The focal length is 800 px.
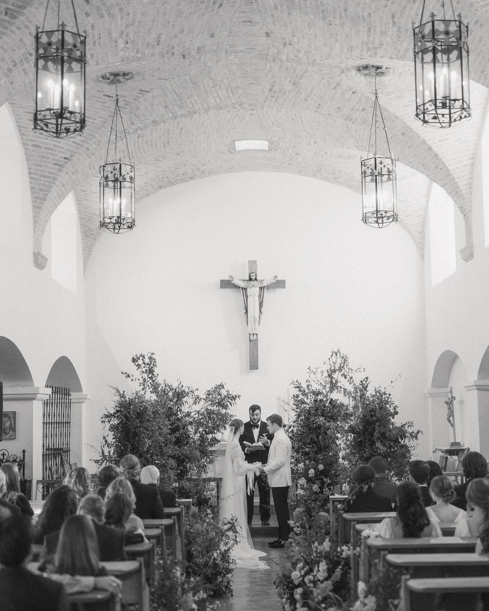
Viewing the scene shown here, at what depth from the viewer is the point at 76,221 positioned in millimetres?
14773

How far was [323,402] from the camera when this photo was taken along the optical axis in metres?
9.30

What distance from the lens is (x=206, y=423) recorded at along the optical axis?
9508 mm

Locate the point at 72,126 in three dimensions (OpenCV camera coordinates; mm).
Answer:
(-2476, -2567, 11492)

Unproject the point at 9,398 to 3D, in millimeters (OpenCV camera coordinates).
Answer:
(-3502, 1378, 11906)

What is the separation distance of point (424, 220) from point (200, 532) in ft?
30.9

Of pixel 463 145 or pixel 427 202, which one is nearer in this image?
pixel 463 145

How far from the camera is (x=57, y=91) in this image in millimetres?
6211

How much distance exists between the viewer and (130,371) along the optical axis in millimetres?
15141

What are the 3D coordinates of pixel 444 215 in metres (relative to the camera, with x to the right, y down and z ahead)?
(3.57, -1.61, 14.28)

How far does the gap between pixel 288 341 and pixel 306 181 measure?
311cm

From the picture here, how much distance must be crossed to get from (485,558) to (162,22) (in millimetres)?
6873

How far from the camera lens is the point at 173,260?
50.4ft

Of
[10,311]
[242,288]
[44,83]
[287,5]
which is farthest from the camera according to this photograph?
[242,288]

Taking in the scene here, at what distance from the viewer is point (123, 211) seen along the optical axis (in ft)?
34.9

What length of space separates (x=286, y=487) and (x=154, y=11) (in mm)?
5711

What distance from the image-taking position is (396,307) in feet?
50.1

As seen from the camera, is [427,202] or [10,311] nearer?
[10,311]

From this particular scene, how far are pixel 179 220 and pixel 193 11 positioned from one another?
6.74 meters

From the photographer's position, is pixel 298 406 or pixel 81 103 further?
pixel 298 406

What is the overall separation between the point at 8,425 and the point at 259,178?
6.73m

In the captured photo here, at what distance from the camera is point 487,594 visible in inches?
180

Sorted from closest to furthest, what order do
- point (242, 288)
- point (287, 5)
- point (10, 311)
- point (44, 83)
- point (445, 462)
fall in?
1. point (44, 83)
2. point (287, 5)
3. point (10, 311)
4. point (445, 462)
5. point (242, 288)
